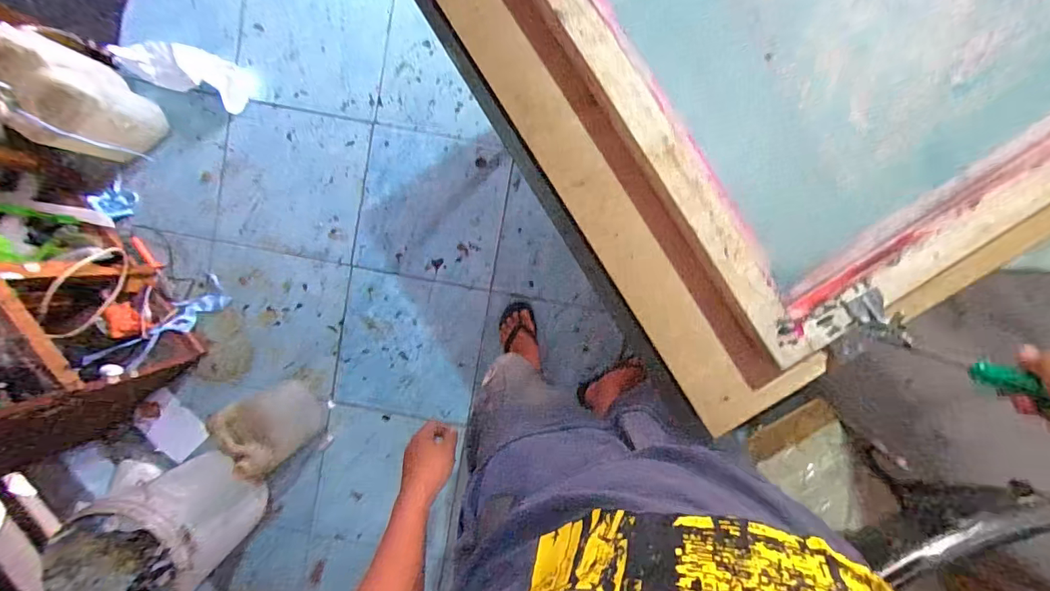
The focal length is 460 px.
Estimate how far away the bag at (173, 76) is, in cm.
120.5
